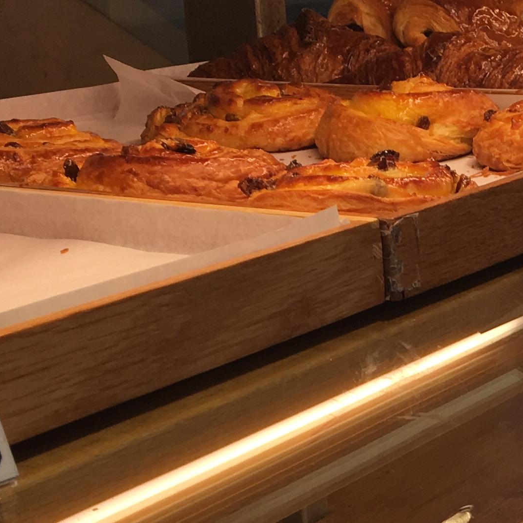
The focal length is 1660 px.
What distance is the glazed pastry @ column 355, row 185 from the camera at, in mm? Roughly is fine.

From the viewpoint of this photo, the glazed pastry @ column 355, row 185 is 925 mm away.

